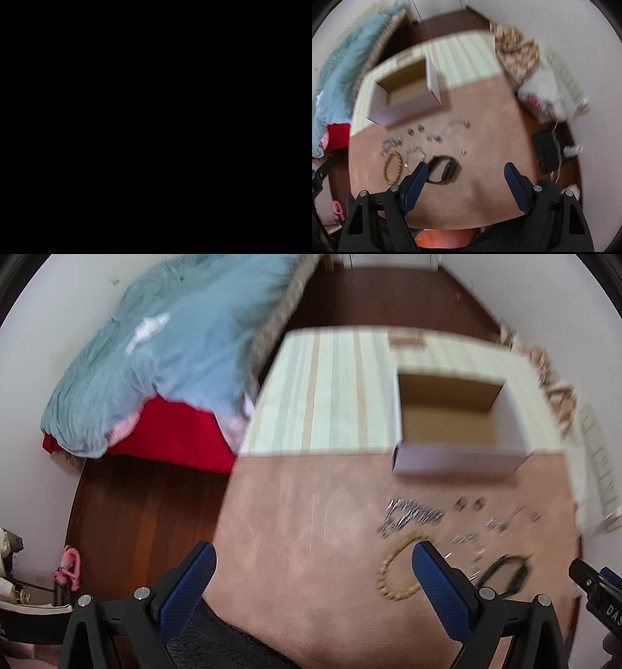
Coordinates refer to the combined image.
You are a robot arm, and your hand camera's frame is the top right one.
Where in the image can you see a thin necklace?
(457, 124)

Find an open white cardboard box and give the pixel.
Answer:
(404, 96)

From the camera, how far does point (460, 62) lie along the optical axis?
316 millimetres

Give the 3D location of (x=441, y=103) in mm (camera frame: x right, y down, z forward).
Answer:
(-59, -53, 278)

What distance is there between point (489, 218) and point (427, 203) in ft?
0.444

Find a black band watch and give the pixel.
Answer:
(445, 169)

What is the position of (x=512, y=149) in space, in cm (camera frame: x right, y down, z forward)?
(9.2, 4.6, 22.7)

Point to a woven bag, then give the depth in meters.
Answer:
[517,50], 0.601 meters

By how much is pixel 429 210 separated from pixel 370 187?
203 mm

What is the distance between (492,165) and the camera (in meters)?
0.222

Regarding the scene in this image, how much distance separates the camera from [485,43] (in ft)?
1.116

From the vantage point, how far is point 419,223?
192 millimetres

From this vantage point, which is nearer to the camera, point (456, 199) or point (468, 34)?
point (456, 199)

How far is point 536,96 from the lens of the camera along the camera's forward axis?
1.729 feet

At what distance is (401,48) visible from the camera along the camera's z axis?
3.844 feet

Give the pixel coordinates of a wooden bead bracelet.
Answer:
[392,168]

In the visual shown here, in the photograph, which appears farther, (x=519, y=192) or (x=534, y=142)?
(x=534, y=142)

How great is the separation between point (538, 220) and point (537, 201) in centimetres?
1.5

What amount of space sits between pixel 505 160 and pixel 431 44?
0.465 metres

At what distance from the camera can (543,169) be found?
56.6 centimetres

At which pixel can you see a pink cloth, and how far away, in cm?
(486, 120), 25.2 cm

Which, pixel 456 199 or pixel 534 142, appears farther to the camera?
pixel 534 142

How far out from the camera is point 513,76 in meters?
0.603
